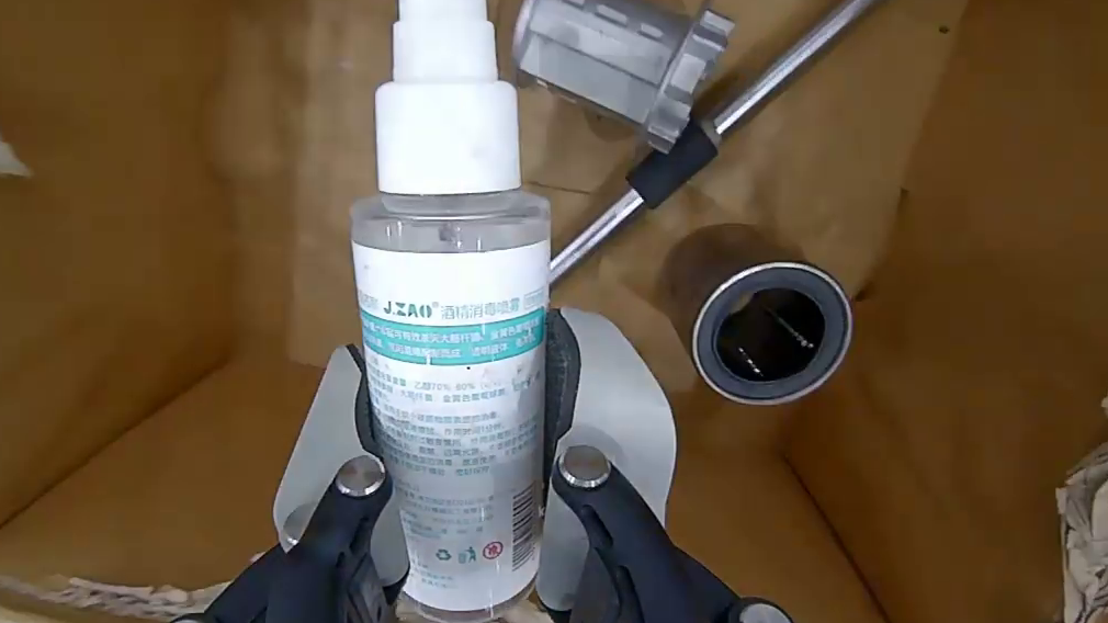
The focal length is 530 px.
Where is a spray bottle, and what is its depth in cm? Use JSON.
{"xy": [451, 251], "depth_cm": 9.1}
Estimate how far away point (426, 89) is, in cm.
8.8
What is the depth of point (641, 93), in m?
0.170
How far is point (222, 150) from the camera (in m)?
0.227
